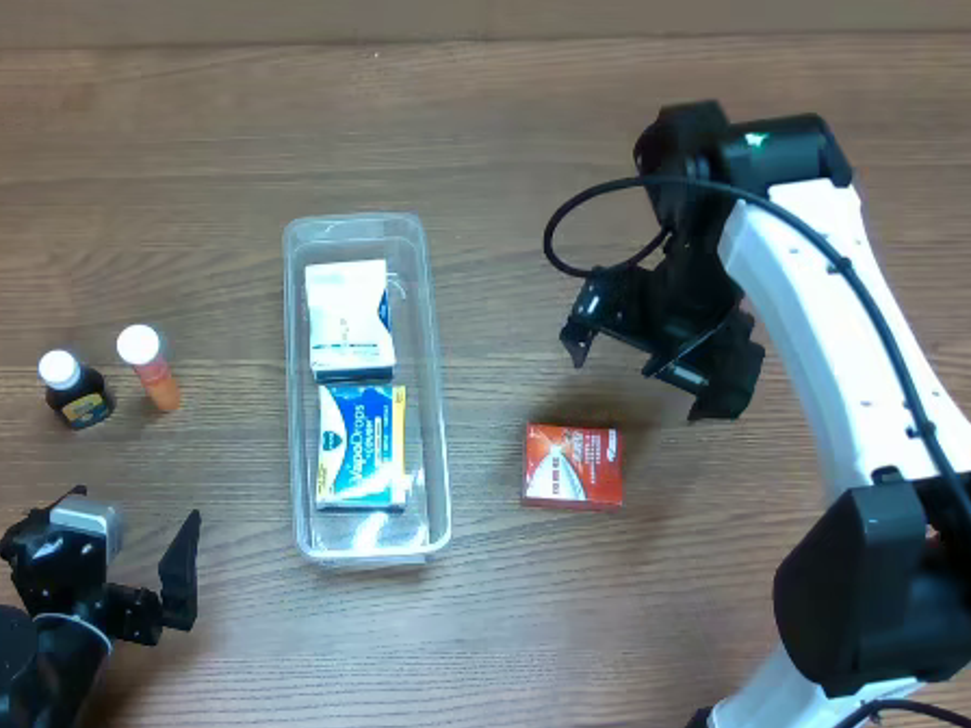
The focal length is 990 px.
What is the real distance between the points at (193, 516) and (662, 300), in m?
0.38
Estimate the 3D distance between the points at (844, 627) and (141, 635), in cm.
46.7
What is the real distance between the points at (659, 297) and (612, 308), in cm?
5.0
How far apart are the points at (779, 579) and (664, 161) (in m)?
0.29
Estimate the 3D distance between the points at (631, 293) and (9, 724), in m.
0.51
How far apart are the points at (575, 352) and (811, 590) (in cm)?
30.2
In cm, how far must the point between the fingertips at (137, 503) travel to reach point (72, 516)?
5.2
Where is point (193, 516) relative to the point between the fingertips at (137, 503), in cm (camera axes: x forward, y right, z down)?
-2.2, 4.8, 0.7
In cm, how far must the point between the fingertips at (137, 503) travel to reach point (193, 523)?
5.5
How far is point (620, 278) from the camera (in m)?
0.73
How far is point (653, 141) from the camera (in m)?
0.67
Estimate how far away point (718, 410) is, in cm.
71.4
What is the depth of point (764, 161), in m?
0.55
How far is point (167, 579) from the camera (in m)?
0.70
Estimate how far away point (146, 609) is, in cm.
69.3
